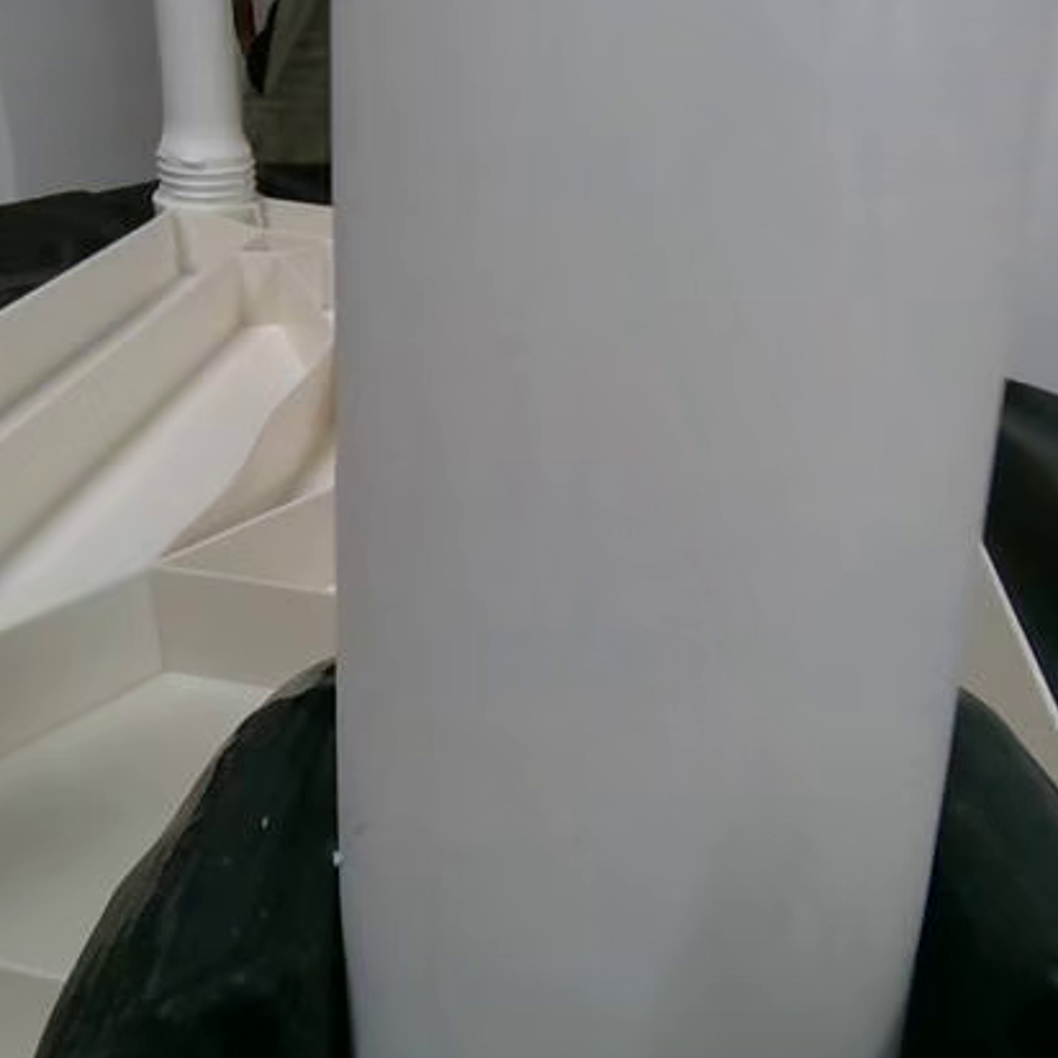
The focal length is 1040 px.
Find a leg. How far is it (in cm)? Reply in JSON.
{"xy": [674, 484], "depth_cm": 5.3}
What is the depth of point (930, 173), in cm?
5.4
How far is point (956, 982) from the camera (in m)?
0.058
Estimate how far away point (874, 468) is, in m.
0.055
